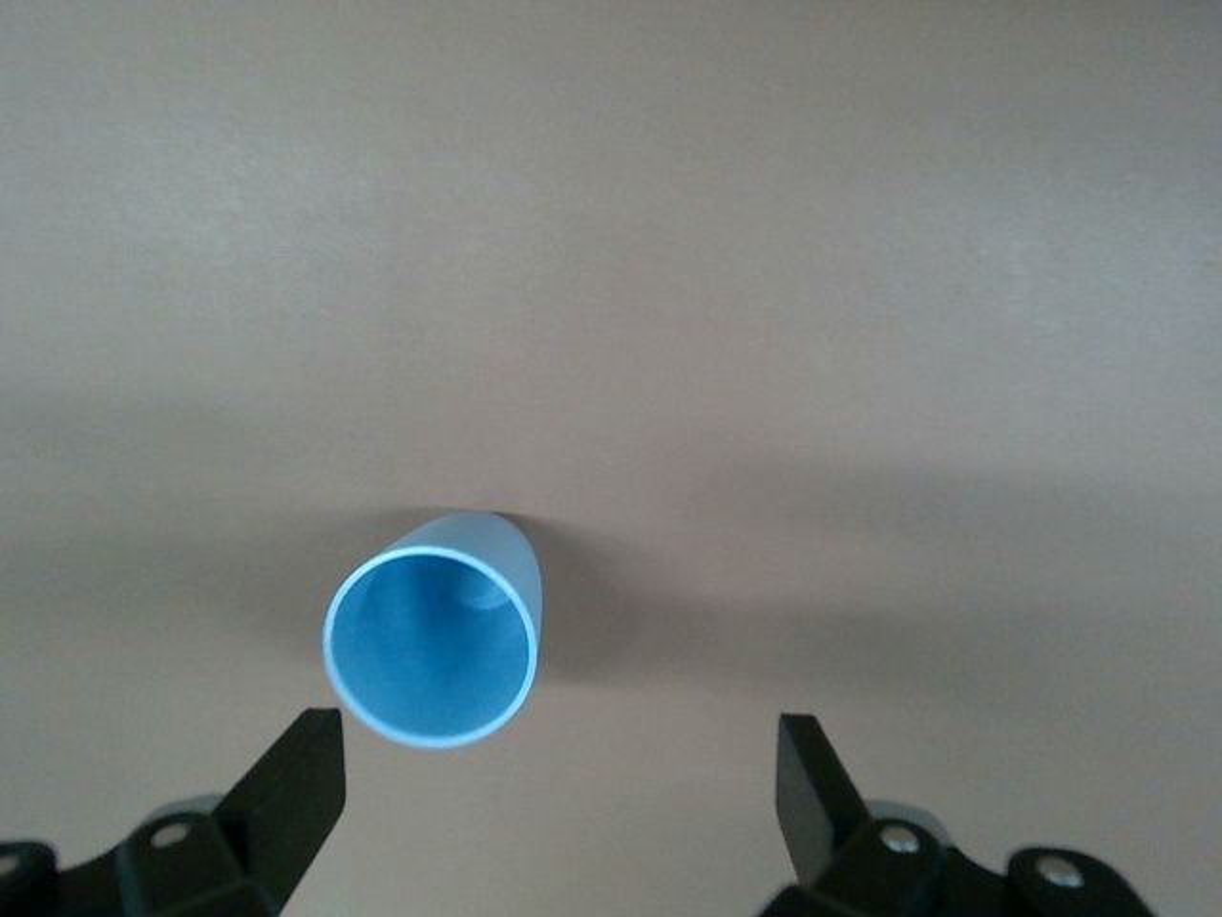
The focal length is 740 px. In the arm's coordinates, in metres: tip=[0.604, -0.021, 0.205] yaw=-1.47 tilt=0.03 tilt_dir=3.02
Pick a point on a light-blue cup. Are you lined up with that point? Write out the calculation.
Light-blue cup: pixel (430, 635)
Where the gripper would land: (592, 521)
Error right in the picture ≈ -0.075 m
Error up in the picture ≈ -0.046 m
Picture right, in the arm's axes = (cos(yaw), sin(yaw)) = (cos(-1.47), sin(-1.47)) = (0.101, -0.995)
Picture up, in the arm's axes = (-sin(yaw), cos(yaw)) = (0.995, 0.101)
Move = error right × picture right + error up × picture up = -0.075 × (0.101, -0.995) + (-0.046) × (0.995, 0.101) = (-0.053, 0.070) m
Goal = tip + move = (0.604, -0.021) + (-0.053, 0.070) = (0.551, 0.049) m
Distance to move = √((-0.053)² + 0.070²) = 0.088 m
Lined up (within 0.02 m)? 0.088 ≥ 0.02, so no
